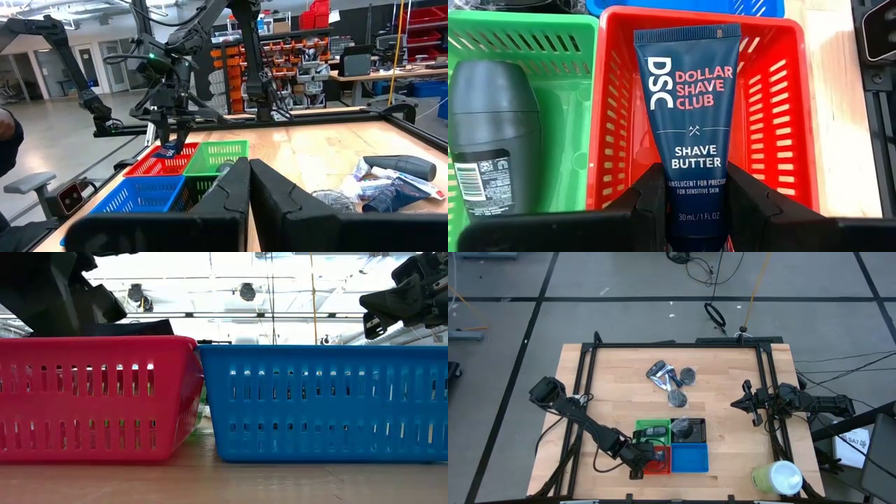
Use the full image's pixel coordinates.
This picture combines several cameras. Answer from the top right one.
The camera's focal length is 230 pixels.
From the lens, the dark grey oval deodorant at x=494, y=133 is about 12.6 centimetres away.
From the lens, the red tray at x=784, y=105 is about 13.5 centimetres away.
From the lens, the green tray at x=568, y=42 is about 13.1 centimetres away.
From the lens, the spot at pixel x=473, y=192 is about 12.5 centimetres away.
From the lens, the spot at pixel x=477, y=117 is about 12.4 centimetres away.
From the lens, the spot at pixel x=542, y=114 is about 16.3 centimetres away.
